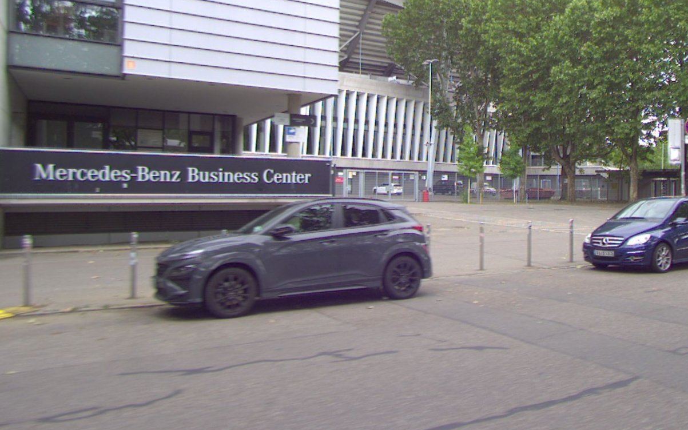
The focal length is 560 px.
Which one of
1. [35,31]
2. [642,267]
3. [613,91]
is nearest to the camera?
[642,267]

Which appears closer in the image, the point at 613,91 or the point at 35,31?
the point at 35,31

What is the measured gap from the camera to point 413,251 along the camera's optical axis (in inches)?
350

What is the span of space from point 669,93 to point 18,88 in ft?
121

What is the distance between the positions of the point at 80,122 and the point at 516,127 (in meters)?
47.5

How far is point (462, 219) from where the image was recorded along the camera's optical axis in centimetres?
2491

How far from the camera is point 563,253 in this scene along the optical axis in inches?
560

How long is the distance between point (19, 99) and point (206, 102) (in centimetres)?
554

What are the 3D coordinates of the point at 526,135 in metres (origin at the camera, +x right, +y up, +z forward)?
(18.81, 7.90, 56.00)

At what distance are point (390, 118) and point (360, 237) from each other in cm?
6438

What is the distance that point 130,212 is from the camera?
54.0 feet

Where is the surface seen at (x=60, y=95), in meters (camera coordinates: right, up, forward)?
(-9.33, 3.87, 19.92)

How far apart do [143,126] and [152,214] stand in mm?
6299

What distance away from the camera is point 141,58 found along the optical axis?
48.3 ft

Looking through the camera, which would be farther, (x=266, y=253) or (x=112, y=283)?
(x=112, y=283)

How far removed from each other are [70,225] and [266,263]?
1002 centimetres

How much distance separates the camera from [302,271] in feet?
26.8

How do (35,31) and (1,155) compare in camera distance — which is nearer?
(1,155)

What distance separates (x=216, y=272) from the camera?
25.5 feet

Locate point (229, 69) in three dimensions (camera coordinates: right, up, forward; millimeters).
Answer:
(-3055, 3804, 15589)

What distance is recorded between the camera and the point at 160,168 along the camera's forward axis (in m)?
15.1

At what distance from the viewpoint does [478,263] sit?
1231cm

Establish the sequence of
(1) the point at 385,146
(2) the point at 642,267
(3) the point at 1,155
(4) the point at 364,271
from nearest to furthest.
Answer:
(4) the point at 364,271 < (2) the point at 642,267 < (3) the point at 1,155 < (1) the point at 385,146
